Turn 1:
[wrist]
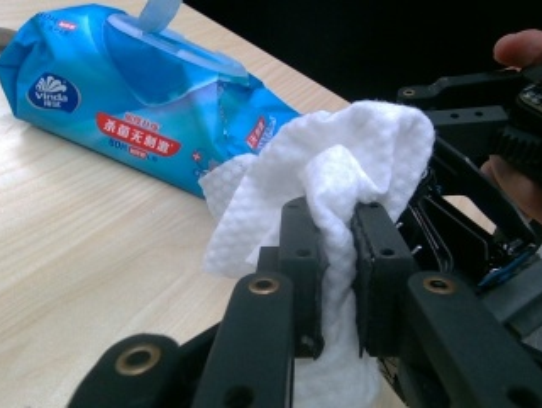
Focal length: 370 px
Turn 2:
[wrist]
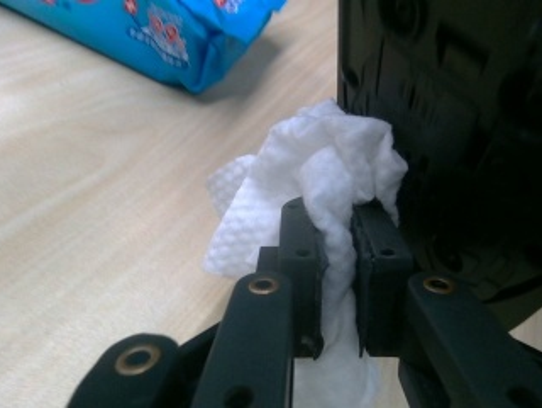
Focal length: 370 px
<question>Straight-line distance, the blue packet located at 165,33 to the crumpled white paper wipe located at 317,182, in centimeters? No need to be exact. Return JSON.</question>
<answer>{"estimate_cm": 13}</answer>
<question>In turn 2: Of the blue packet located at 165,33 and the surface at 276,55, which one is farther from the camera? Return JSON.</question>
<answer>{"estimate": "surface at 276,55"}</answer>
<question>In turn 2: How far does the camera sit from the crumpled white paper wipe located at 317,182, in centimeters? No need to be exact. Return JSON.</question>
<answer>{"estimate_cm": 9}</answer>
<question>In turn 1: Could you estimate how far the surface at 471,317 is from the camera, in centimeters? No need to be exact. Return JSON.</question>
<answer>{"estimate_cm": 6}</answer>
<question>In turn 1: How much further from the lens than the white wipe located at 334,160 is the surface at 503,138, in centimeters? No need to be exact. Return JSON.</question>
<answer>{"estimate_cm": 5}</answer>
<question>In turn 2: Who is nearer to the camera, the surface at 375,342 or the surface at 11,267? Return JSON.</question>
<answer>{"estimate": "surface at 375,342"}</answer>
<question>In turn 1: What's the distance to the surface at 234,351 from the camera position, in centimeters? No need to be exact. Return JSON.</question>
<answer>{"estimate_cm": 5}</answer>
